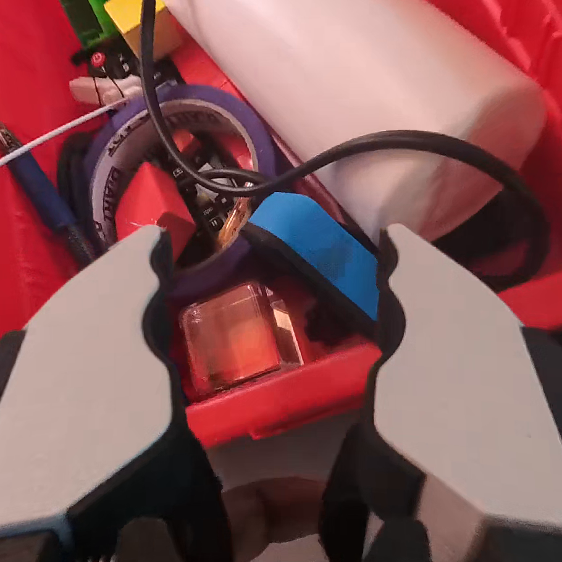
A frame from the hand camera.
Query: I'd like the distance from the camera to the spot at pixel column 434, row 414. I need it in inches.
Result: 3.0 inches
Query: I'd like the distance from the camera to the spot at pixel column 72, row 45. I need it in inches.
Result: 11.1 inches
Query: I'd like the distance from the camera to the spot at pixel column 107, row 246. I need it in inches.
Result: 8.6 inches
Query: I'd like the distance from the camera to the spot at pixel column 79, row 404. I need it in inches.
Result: 3.0 inches
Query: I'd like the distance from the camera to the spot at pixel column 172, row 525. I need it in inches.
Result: 5.8 inches
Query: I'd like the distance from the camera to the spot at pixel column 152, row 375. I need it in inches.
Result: 3.2 inches
